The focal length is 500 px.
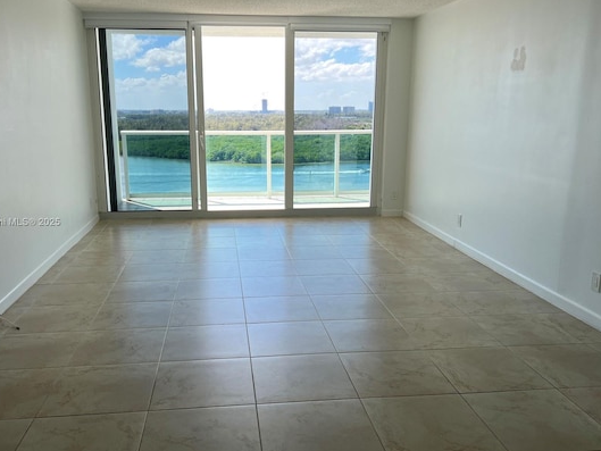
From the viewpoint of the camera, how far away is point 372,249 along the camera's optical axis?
15.6ft

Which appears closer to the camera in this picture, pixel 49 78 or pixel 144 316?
pixel 144 316

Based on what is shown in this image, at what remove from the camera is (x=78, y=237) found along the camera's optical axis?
4960 mm

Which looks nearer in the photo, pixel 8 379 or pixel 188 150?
pixel 8 379

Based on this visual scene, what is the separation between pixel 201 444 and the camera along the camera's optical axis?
192cm

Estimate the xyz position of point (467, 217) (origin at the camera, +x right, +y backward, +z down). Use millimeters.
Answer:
(1524, -4655, -73)

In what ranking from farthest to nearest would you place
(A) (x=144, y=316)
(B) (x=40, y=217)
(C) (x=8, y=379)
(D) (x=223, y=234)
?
(D) (x=223, y=234) → (B) (x=40, y=217) → (A) (x=144, y=316) → (C) (x=8, y=379)

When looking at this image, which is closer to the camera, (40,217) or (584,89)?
(584,89)

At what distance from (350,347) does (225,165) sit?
4.03 m

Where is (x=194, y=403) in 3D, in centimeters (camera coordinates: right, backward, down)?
(-47, -219, 78)

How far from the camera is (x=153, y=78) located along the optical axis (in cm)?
576

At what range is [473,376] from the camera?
2478mm

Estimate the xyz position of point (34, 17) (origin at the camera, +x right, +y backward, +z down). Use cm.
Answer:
(-210, -385, -164)

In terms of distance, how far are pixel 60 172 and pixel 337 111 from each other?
330 centimetres

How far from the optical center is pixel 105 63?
5.62 metres

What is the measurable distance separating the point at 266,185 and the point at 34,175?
3212mm

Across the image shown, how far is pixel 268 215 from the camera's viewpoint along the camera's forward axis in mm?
6242

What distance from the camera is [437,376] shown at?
247cm

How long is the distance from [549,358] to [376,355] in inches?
35.3

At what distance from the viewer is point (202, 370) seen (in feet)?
8.10

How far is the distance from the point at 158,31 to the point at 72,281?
127 inches

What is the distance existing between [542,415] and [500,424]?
0.71 feet

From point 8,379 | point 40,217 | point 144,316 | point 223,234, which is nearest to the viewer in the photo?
point 8,379
